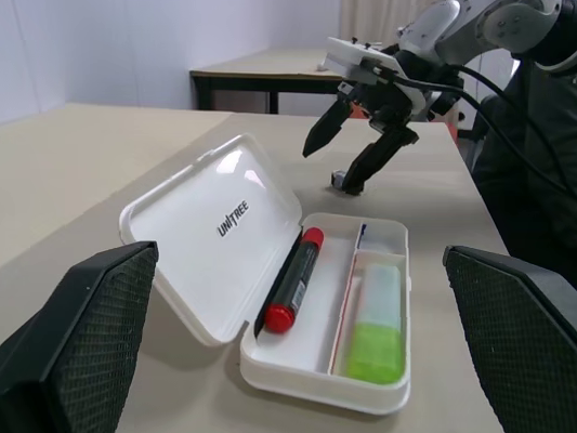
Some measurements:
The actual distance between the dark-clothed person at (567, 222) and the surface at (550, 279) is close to 0.885 m.
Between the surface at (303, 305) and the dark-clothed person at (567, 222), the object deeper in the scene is the dark-clothed person at (567, 222).
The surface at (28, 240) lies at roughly 0.363 m from the camera.
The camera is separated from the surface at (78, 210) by 0.420 m.
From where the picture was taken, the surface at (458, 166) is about 0.567 m away.
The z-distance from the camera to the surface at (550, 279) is 0.076 m.
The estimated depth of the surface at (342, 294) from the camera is 0.297 m.
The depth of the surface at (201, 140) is 0.665 m.
